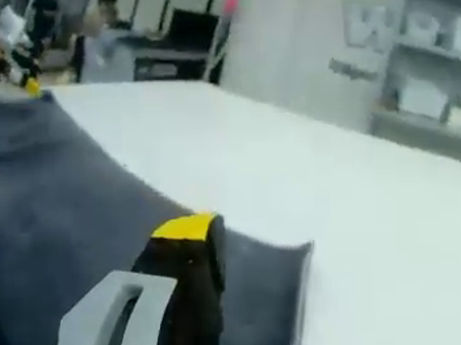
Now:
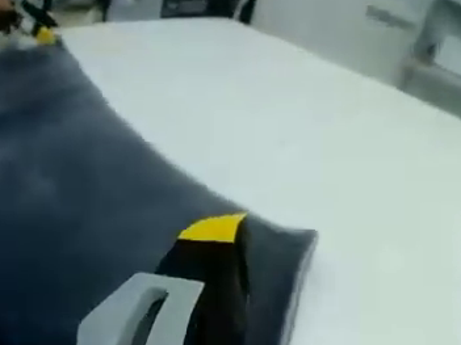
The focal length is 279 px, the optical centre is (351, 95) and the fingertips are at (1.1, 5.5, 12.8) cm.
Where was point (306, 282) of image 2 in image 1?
[309, 293]
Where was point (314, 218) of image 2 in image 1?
[310, 236]
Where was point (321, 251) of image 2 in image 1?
[319, 264]
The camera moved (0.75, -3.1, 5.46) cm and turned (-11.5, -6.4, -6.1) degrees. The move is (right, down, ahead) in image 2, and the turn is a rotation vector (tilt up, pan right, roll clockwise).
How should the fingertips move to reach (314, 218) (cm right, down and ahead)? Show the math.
Same point in image 1: (310, 236)
Lens distortion: too large to triangulate
Depth by eye ~ 29.0 cm
Right of the camera ~ -4.2 cm
Down from the camera ~ 13.9 cm
Offset = (right, down, depth) - fingertips = (-4.2, 13.9, 29.0) - (1.1, 5.5, 12.8) = (-5.3, 8.4, 16.2) cm
Is that point where the fingertips would close? no
